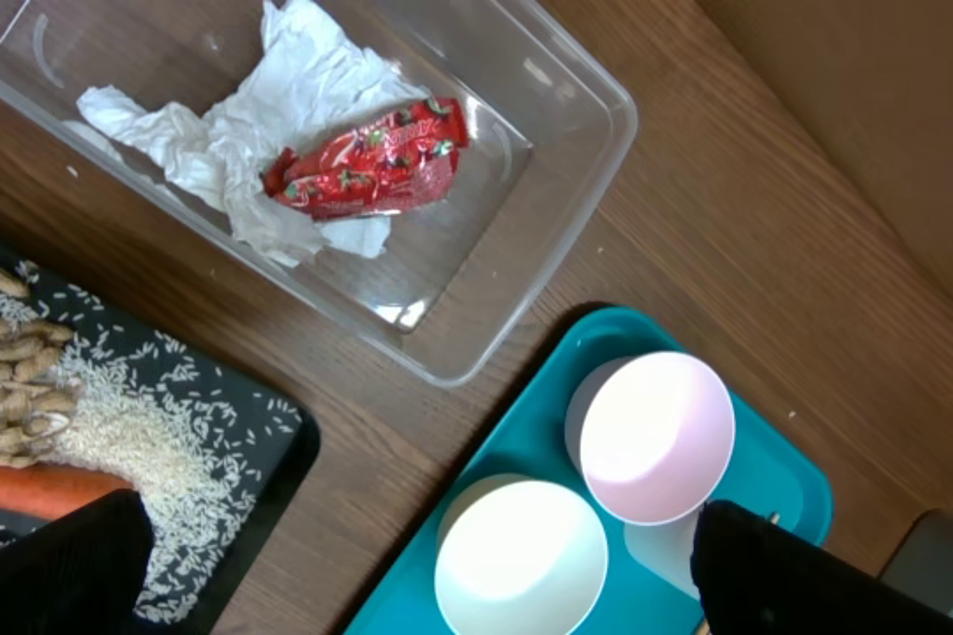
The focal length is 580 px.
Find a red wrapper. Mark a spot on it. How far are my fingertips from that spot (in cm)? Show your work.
Where the fingertips would meet: at (419, 522), depth ≈ 9.5 cm
Red wrapper: at (380, 170), depth ≈ 31.0 cm
Forward = object depth - fingertip depth = 31.0 - 9.5 = 21.5 cm
Right of the fingertips ≈ -2.3 cm
Down from the fingertips ≈ -11.4 cm
Distance = √(forward² + right² + down²) = √(21.5² + (-2.3)² + (-11.4)²) = 24.4 cm
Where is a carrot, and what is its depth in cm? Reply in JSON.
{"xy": [39, 491], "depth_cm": 32.1}
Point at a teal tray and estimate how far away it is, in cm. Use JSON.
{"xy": [772, 482], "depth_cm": 47.3}
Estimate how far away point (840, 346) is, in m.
0.479
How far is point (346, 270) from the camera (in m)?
0.371
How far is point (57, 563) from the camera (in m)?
0.072
